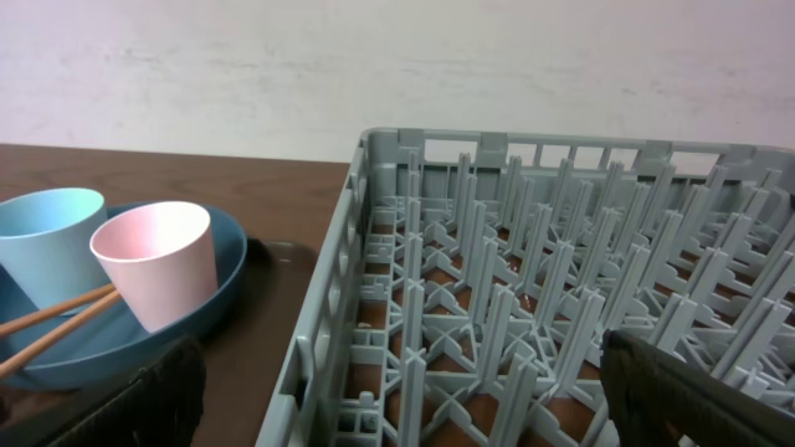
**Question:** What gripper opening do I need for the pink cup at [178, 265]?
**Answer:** 7.2 cm.

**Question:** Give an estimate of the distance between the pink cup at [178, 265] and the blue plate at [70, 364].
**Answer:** 7.8 cm.

